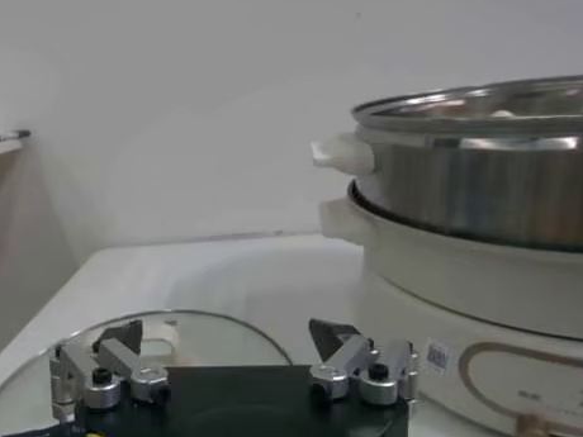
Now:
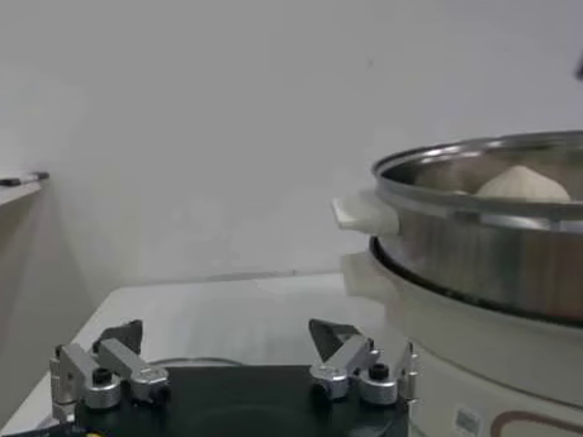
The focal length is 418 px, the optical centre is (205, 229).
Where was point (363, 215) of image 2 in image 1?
[338, 152]
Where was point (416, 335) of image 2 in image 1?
[390, 273]
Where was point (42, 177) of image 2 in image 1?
[23, 135]
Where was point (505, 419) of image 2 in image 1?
[473, 352]
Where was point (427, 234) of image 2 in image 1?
[402, 167]
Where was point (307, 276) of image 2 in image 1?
[291, 237]
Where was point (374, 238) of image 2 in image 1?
[352, 183]
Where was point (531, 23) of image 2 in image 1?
out of view
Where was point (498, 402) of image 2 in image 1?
[467, 335]
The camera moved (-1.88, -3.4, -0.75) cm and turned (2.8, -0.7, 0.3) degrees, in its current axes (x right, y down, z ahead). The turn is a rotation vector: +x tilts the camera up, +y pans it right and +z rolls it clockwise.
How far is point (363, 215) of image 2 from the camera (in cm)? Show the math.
In image 1: (338, 152)
Lens distortion: small
Corrected for the turn = (338, 152) rotated by (-2.8, 0.7, -0.3) degrees = (342, 172)
Parallax in y = 172 - 215 = -43 px
Pixels from centre = 172 - 229 = -57 px
Depth = (focal length * move down - pixels from centre * move ahead) / parallax = (418 * (-3.4) - (-57) * (-0.75)) / (-43) = (-1421.2 - 42.75) / (-43) = -1463.95 / (-43) = 34.0 cm
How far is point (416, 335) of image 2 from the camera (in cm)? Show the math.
In image 1: (390, 273)
Lens distortion: small
Corrected for the turn = (390, 273) rotated by (-2.8, 0.7, -0.3) degrees = (398, 293)
Parallax in y = 293 - 335 = -42 px
Pixels from centre = 293 - 229 = 64 px
Depth = (focal length * move down - pixels from centre * move ahead) / parallax = (418 * (-3.4) - 64 * (-0.75)) / (-42) = (-1421.2 - (-48)) / (-42) = -1373.2 / (-42) = 32.7 cm
